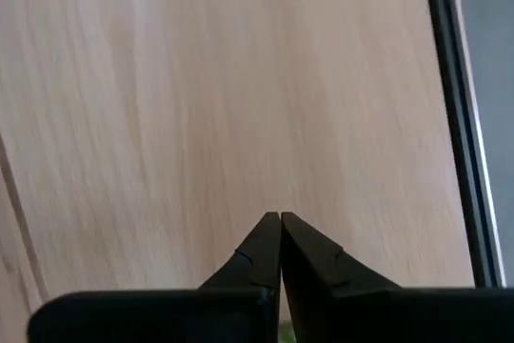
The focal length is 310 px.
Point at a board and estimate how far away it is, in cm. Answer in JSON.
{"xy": [181, 114], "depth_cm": 27.2}
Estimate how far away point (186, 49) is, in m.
0.270
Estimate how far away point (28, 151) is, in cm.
25.2
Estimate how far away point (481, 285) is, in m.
0.326
